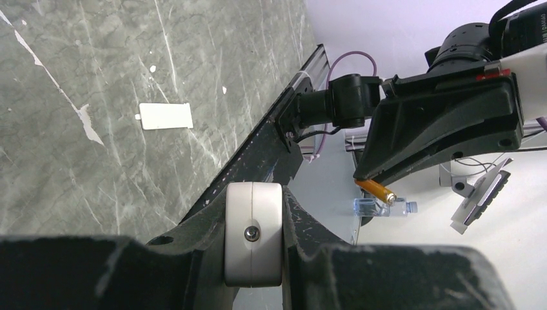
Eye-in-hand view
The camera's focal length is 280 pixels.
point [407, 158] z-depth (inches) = 9.1
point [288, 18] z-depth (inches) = 21.9
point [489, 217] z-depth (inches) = 42.2
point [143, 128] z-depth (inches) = 9.8
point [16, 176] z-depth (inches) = 6.6
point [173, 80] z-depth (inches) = 11.2
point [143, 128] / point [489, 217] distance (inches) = 50.8
